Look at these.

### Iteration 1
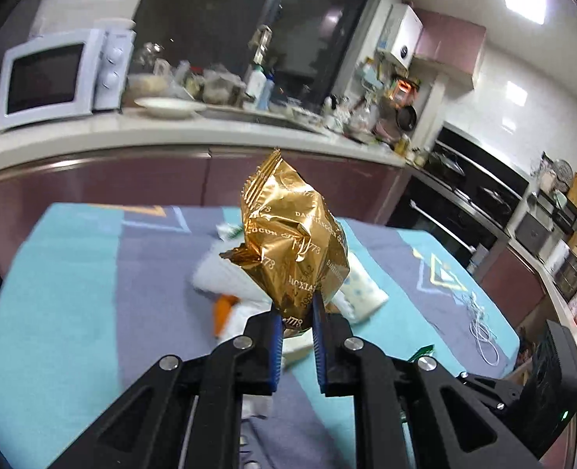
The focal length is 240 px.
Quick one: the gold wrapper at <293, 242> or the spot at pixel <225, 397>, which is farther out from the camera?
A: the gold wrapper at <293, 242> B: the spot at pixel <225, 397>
A
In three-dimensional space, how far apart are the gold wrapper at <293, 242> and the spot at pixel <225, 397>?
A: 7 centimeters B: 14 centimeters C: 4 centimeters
A
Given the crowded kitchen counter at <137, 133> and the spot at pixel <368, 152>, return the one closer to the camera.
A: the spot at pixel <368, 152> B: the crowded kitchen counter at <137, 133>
B
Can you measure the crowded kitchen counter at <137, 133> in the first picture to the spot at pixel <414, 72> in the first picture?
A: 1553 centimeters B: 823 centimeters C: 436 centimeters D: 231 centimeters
D
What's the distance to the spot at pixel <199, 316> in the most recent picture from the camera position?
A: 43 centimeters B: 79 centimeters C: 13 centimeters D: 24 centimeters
D

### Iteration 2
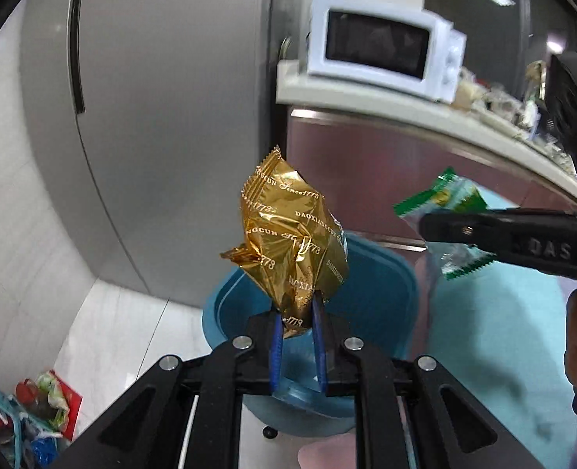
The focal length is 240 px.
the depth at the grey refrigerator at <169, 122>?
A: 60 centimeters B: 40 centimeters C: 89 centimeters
B
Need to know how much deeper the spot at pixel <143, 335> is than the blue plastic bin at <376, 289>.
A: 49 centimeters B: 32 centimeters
A

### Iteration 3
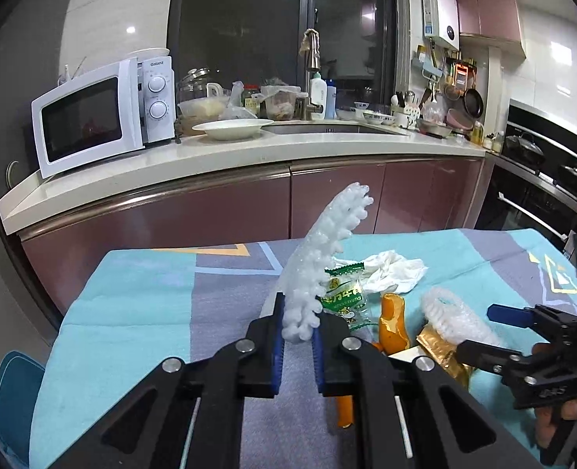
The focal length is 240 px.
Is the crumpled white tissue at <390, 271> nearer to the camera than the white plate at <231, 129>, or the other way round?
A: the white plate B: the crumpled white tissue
B
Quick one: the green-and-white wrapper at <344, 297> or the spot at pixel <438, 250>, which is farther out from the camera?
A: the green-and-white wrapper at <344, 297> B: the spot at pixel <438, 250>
B
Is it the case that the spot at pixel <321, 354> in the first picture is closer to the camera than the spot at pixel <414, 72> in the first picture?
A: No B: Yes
B
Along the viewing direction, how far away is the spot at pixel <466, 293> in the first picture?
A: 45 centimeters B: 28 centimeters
A

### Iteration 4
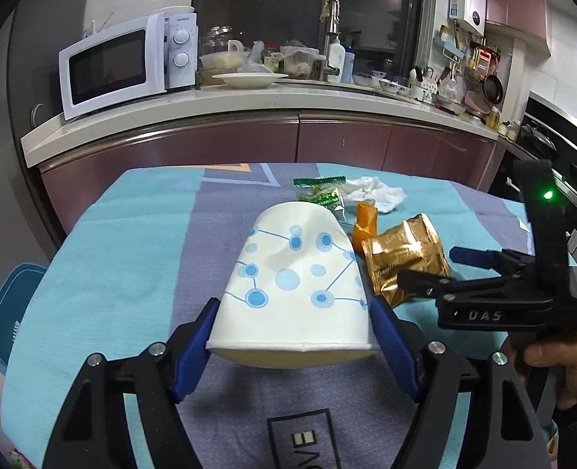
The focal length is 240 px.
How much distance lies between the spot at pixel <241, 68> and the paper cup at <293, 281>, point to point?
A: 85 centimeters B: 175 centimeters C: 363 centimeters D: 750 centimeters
A
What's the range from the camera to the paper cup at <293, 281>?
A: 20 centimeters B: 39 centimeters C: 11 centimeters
C

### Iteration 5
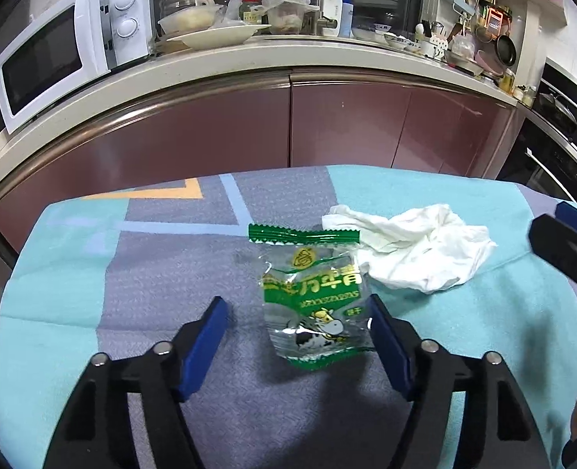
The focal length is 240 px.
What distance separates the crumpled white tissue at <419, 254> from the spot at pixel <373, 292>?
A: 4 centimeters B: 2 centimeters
A
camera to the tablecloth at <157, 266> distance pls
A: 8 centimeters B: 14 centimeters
B
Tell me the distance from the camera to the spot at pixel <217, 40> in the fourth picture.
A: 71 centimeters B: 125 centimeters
A
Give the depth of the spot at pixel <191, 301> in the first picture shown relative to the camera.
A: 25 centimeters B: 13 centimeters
A
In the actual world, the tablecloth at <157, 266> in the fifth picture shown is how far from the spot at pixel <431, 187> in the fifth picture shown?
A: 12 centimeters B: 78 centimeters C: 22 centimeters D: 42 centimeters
C
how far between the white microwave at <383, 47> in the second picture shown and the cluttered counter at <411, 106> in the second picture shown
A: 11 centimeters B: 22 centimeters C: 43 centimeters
B
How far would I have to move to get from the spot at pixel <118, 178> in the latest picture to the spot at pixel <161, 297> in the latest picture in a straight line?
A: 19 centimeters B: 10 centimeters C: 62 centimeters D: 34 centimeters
D
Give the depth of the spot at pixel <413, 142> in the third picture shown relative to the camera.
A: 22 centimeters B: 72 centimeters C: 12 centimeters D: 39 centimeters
B
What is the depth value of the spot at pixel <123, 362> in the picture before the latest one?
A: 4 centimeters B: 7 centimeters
B
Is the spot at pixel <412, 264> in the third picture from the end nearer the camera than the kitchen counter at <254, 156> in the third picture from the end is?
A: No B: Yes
B
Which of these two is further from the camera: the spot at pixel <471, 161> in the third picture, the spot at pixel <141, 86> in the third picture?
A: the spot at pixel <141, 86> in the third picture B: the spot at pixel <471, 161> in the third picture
B
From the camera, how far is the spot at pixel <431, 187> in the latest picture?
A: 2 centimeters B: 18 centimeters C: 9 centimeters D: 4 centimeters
B
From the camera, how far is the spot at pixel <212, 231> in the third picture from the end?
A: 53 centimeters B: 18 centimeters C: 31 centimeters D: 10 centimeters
A
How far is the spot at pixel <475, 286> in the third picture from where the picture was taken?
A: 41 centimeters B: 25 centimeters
B
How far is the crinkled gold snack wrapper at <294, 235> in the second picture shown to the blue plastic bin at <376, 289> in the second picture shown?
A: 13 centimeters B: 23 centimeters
B
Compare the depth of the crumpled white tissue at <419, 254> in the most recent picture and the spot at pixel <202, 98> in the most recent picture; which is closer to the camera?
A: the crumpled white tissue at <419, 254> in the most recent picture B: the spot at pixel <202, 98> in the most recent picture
A
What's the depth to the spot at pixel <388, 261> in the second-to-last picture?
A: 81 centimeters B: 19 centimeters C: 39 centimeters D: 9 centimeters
B
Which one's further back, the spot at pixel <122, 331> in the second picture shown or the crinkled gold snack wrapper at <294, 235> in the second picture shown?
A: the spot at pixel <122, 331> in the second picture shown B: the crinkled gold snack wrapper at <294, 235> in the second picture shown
A
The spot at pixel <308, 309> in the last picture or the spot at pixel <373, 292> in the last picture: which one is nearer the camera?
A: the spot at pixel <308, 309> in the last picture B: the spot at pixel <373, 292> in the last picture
A
